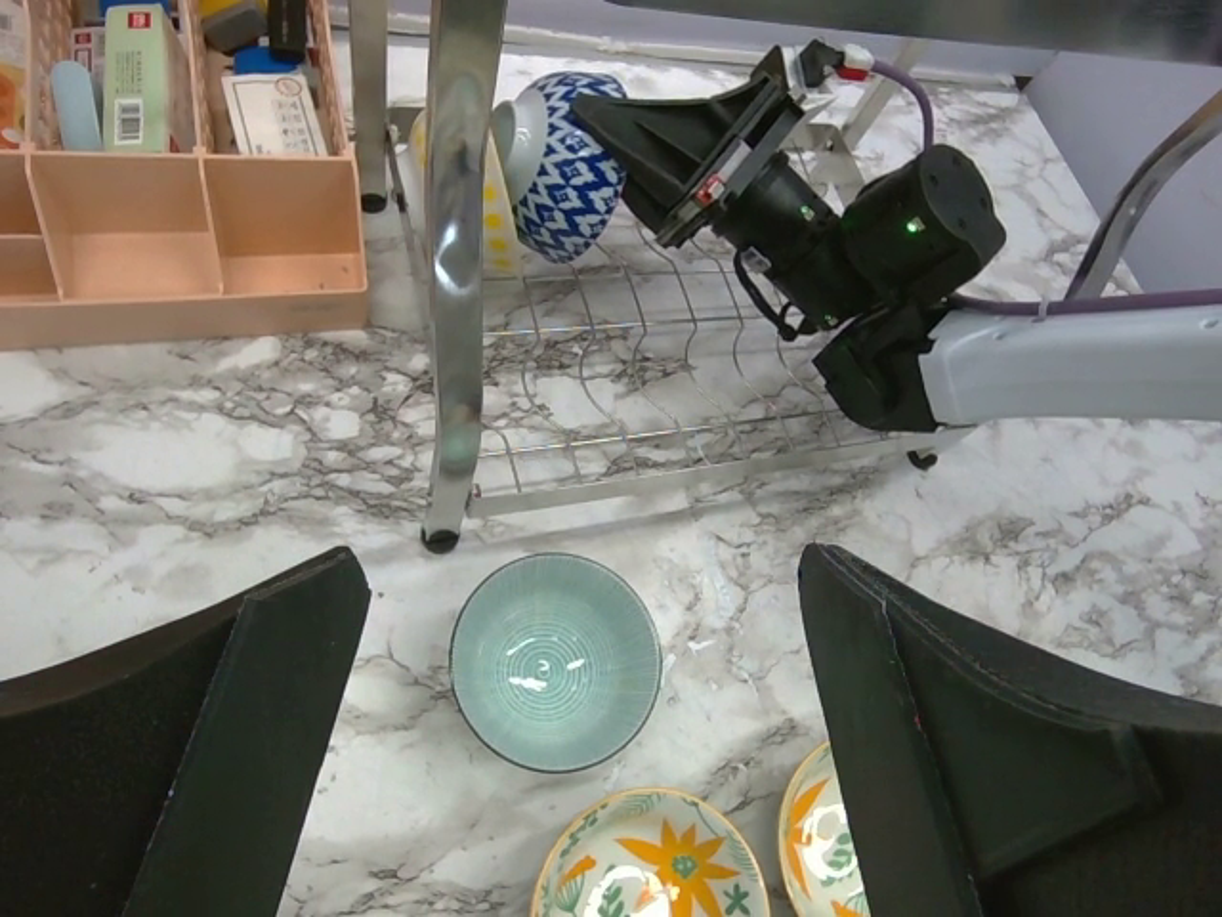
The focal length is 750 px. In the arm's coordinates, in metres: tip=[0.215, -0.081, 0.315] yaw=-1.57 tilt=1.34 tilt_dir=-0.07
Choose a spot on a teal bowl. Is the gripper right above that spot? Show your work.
Teal bowl: at (554, 648)
Going straight down, the gripper lands at: (449, 737)
Offset right in the picture ~ 0.055 m
Offset up in the picture ~ 0.050 m
Picture right, in the arm's axes = (cos(yaw), sin(yaw)) = (cos(-1.57), sin(-1.57)) = (0.001, -1.000)
Picture up, in the arm's axes = (-sin(yaw), cos(yaw)) = (1.000, 0.001)
Move = offset right * picture right + offset up * picture up = 0.055 * (0.001, -1.000) + 0.050 * (1.000, 0.001) = (0.050, -0.055) m
Goal = tip + move = (0.215, -0.081) + (0.050, -0.055) = (0.265, -0.136) m
Length of the move = sqrt(0.050**2 + (-0.055)**2) = 0.074 m
Lined up (within 0.02 m)? 0.074 >= 0.02, so no
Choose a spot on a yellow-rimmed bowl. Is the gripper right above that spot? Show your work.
Yellow-rimmed bowl: at (652, 851)
Going straight down, the gripper lands at: (449, 737)
Offset right in the picture ~ 0.113 m
Offset up in the picture ~ -0.058 m
Picture right, in the arm's axes = (cos(yaw), sin(yaw)) = (cos(-1.57), sin(-1.57)) = (0.001, -1.000)
Picture up, in the arm's axes = (-sin(yaw), cos(yaw)) = (1.000, 0.001)
Move = offset right * picture right + offset up * picture up = 0.113 * (0.001, -1.000) + (-0.058) * (1.000, 0.001) = (-0.058, -0.113) m
Goal = tip + move = (0.215, -0.081) + (-0.058, -0.113) = (0.157, -0.194) m
Length of the move = sqrt((-0.058)**2 + (-0.113)**2) = 0.127 m
Lined up (within 0.02 m)? 0.127 >= 0.02, so no
